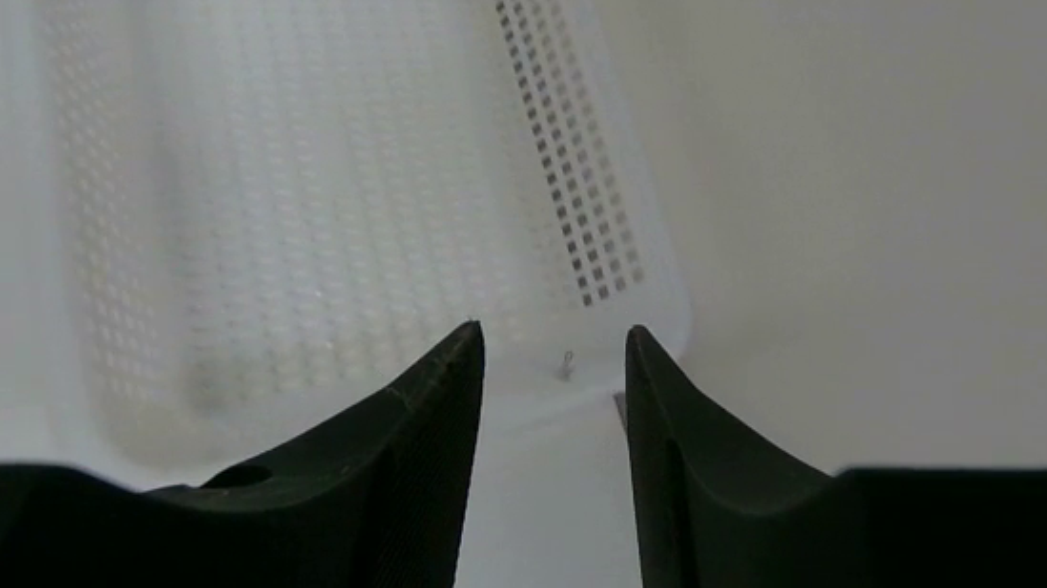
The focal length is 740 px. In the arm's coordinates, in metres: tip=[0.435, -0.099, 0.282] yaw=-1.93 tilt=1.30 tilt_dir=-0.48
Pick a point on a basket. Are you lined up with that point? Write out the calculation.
Basket: pixel (321, 119)
Spot straight below the gripper: (350, 483)
Error right in the image ≈ -0.042 m
Error up in the image ≈ 0.198 m
Image right, in the arm's axes = (cos(yaw), sin(yaw)) = (cos(-1.93), sin(-1.93)) = (-0.352, -0.936)
Image up, in the arm's axes = (-sin(yaw), cos(yaw)) = (0.936, -0.352)
Move = error right × image right + error up × image up = -0.042 × (-0.352, -0.936) + 0.198 × (0.936, -0.352) = (0.200, -0.030) m
Goal = tip + move = (0.435, -0.099) + (0.200, -0.030) = (0.635, -0.129) m
Distance to move = √(0.200² + (-0.030)²) = 0.202 m
Lined up (within 0.02 m)? 0.202 ≥ 0.02, so no
